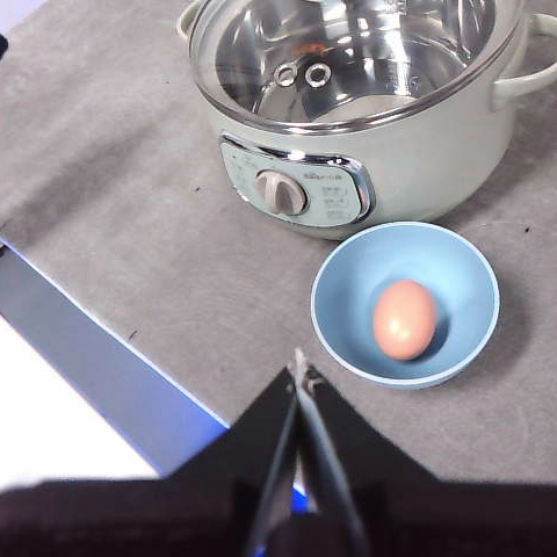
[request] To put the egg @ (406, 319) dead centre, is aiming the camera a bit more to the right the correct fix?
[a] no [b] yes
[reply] b
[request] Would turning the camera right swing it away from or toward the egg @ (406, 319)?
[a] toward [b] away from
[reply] a
